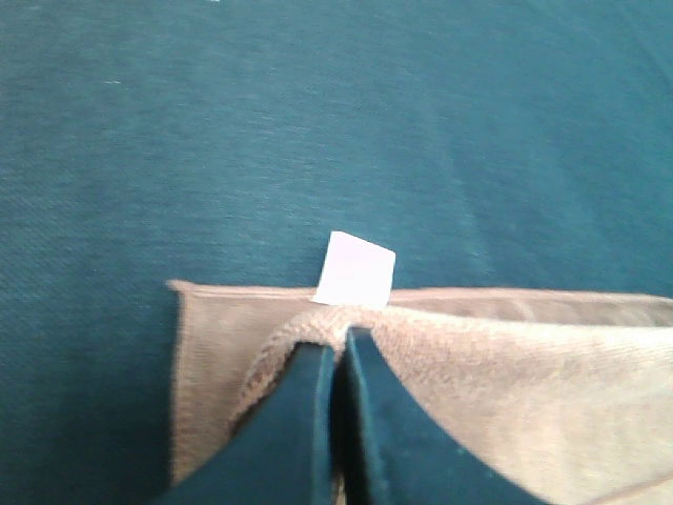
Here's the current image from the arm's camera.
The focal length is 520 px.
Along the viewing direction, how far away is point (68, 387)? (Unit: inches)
~6.1 in
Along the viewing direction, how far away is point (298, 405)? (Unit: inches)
~3.3 in
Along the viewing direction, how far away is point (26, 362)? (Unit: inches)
~6.0 in
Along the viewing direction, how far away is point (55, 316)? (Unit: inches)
~6.3 in
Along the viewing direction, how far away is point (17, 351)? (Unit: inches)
~6.0 in
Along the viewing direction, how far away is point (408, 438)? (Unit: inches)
~2.9 in
